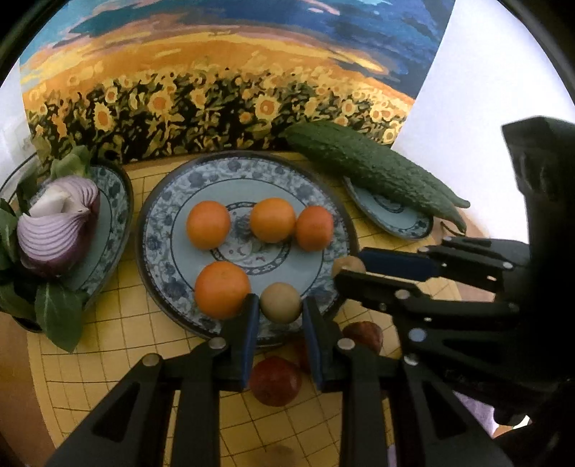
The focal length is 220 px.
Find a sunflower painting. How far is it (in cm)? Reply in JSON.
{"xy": [140, 80], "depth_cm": 12.7}
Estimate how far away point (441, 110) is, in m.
0.23
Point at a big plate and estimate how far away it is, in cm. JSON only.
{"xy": [236, 179], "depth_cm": 19.9}
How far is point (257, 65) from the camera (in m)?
0.16
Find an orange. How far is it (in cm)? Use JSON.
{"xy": [222, 286], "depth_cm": 11.9}
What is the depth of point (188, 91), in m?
0.16
